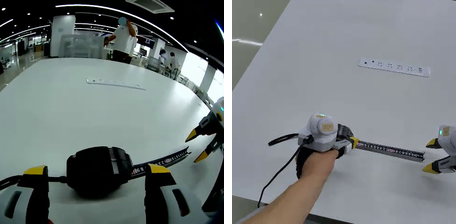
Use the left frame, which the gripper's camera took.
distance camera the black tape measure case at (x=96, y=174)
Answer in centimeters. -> 7.3 centimeters
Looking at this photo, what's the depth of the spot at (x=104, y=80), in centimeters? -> 44.2 centimeters
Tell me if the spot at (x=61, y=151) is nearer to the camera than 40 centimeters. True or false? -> true
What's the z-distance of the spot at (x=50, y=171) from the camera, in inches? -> 4.8 inches
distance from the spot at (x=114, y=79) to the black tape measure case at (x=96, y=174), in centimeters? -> 46.6 centimeters
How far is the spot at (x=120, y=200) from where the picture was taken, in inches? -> 4.5 inches
